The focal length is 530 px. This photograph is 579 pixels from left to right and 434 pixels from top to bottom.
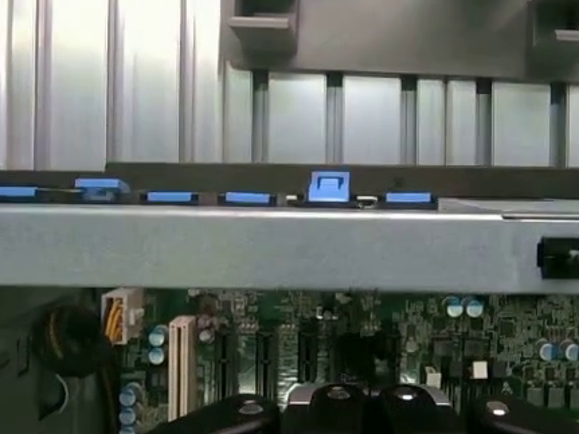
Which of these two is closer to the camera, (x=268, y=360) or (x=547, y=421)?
(x=547, y=421)

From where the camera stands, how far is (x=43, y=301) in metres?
0.224

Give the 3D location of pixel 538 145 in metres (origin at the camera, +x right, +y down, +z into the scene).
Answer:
(0.132, -0.038, 0.269)

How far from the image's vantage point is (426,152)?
0.902ft

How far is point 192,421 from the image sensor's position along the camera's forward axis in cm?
9.9

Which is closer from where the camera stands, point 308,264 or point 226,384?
point 308,264

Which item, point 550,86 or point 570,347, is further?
point 550,86

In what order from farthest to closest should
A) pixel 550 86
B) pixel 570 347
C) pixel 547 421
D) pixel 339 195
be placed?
pixel 550 86, pixel 570 347, pixel 339 195, pixel 547 421

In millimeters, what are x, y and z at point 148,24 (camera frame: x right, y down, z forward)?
(-75, -103, 283)

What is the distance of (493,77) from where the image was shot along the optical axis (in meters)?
0.266

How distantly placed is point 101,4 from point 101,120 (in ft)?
0.203

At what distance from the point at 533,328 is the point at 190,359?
169 millimetres

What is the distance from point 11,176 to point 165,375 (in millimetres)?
131

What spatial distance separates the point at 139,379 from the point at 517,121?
9.30 inches

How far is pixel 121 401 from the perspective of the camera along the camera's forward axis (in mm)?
272

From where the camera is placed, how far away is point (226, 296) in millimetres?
271

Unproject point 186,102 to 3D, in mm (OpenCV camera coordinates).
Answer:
(-55, -61, 285)

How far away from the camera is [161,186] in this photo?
275 mm

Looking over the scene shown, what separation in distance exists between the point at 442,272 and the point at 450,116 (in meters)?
0.183

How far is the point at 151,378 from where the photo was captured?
10.80 inches

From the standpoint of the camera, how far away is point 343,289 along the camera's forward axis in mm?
113

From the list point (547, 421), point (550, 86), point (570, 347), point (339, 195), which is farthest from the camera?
point (550, 86)

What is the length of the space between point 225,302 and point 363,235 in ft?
0.557
